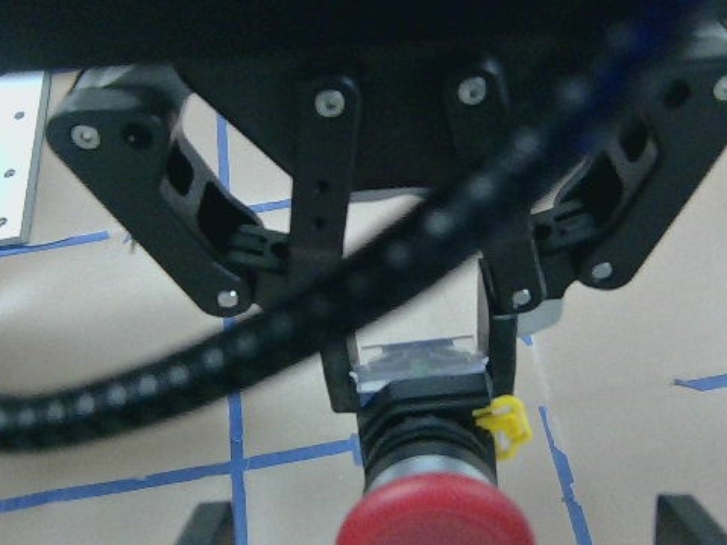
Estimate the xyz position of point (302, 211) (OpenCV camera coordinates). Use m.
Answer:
(-0.013, -0.013, 0.154)

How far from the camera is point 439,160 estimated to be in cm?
15.4

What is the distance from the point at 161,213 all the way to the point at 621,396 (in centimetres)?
45.7

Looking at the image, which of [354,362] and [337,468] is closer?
[354,362]

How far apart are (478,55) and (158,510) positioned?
48.3 cm

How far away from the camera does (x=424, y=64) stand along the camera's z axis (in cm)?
13.6

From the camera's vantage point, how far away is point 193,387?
4.48 inches

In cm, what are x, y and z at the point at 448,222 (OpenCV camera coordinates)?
(1.3, -0.8, 10.5)

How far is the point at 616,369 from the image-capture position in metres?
0.54

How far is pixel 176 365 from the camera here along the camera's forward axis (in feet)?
0.38

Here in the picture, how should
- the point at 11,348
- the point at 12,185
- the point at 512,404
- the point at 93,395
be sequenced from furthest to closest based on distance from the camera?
the point at 12,185, the point at 11,348, the point at 512,404, the point at 93,395

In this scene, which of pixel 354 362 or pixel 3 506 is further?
pixel 3 506

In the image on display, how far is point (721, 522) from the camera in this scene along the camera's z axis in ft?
1.56

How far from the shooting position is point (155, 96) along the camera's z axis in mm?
139

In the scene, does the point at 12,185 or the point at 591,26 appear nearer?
the point at 591,26

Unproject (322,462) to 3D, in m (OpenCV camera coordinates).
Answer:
(-0.031, 0.142, 0.531)

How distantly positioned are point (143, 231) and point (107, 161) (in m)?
0.02

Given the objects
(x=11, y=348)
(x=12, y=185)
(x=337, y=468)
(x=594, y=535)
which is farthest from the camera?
(x=12, y=185)

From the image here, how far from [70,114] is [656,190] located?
0.398 feet

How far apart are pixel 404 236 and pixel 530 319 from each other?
87mm

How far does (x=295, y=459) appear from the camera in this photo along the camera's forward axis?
535mm

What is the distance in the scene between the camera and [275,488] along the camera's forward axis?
1.725 feet
